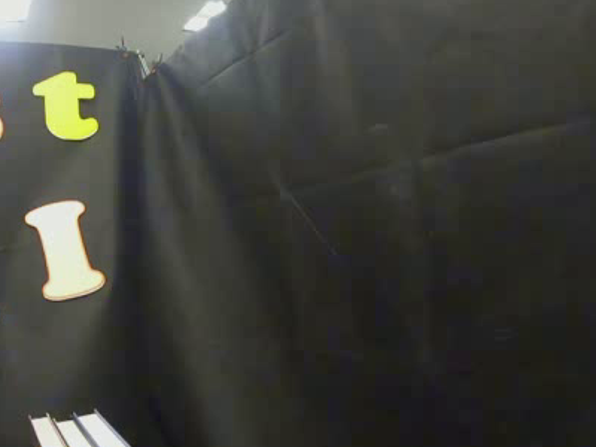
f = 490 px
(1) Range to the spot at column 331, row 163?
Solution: ~881 mm.
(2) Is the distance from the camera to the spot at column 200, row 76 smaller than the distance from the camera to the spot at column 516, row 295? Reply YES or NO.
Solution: NO.
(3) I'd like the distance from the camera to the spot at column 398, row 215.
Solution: ~776 mm.
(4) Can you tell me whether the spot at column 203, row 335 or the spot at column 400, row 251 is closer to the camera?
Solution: The spot at column 400, row 251.
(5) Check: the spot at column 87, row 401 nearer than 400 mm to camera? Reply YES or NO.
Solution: NO.
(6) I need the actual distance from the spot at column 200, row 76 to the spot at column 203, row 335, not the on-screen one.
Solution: ~754 mm.
